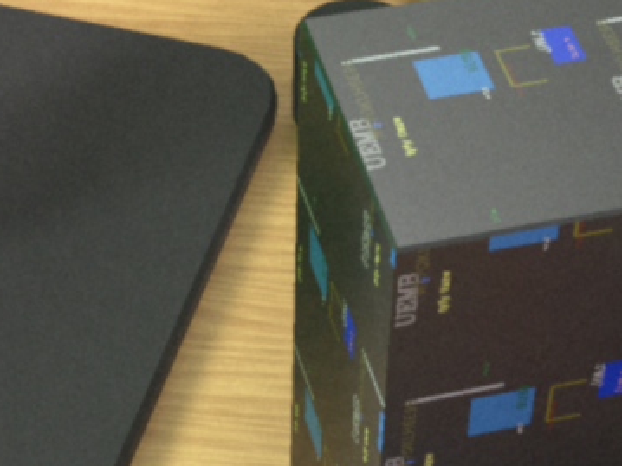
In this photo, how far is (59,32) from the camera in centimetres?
74.2

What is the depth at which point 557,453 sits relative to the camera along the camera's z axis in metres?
0.438

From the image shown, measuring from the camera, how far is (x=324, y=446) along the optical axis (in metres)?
0.479

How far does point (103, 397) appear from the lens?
2.061 feet

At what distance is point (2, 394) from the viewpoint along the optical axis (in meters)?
0.628
